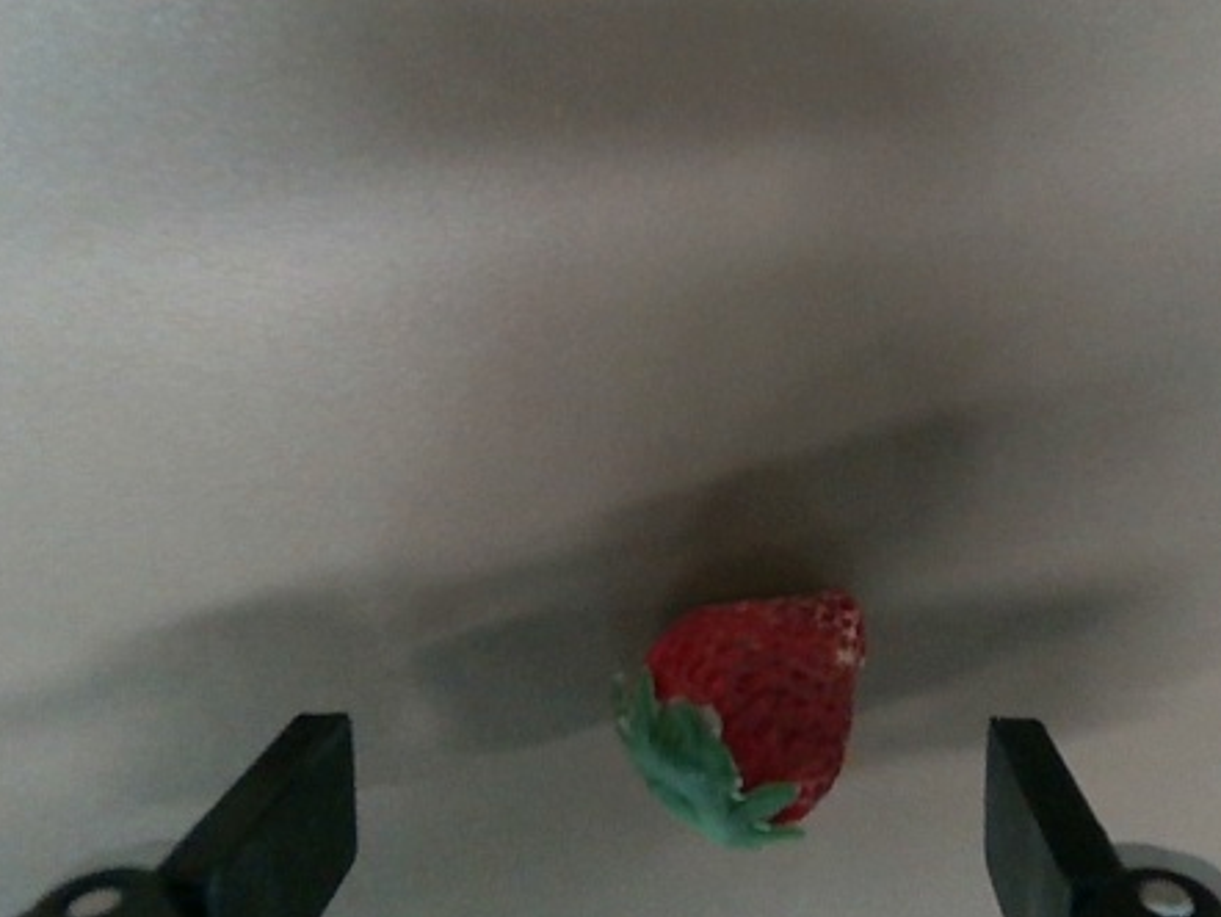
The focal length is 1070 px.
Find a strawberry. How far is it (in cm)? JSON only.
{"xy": [736, 716], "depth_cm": 13.4}
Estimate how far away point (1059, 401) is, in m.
0.146
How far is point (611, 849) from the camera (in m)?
0.162
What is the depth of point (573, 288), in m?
0.131
